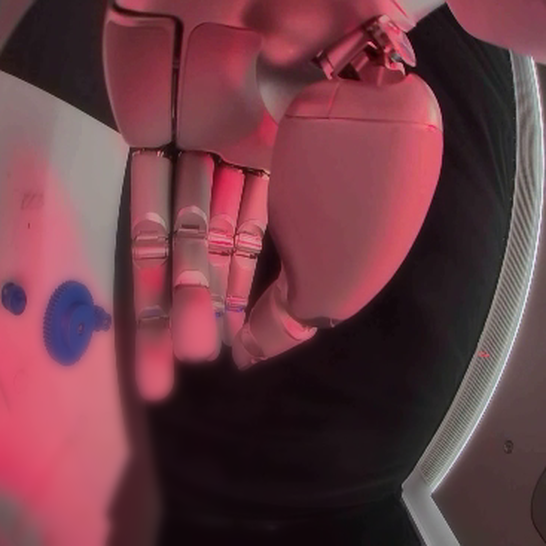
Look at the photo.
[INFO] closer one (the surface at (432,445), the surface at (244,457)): surface at (244,457)
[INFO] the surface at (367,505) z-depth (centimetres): 99
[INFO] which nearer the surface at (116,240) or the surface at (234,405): surface at (116,240)
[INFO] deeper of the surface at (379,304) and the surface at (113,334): surface at (379,304)
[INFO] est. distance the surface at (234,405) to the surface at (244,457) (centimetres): 26
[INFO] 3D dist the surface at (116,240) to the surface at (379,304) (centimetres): 80
